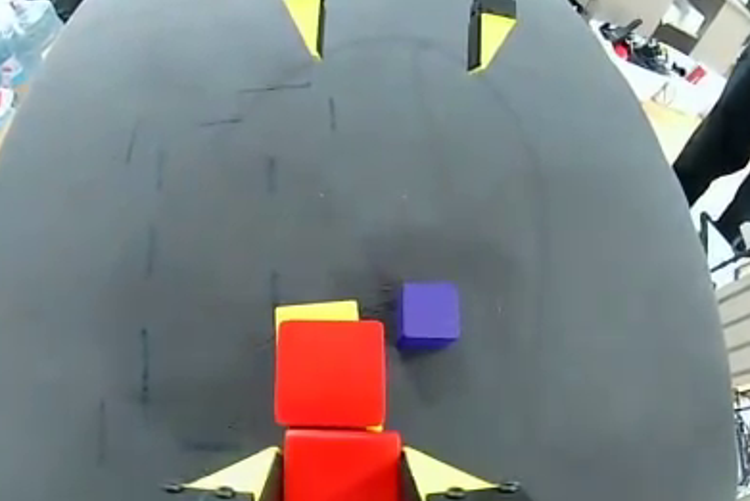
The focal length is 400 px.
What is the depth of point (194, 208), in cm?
26.2
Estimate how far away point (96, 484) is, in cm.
20.3
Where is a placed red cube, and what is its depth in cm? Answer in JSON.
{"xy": [340, 473], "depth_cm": 9.8}
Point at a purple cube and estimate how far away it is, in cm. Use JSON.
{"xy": [428, 311], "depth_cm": 21.0}
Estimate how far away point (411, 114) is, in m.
0.291
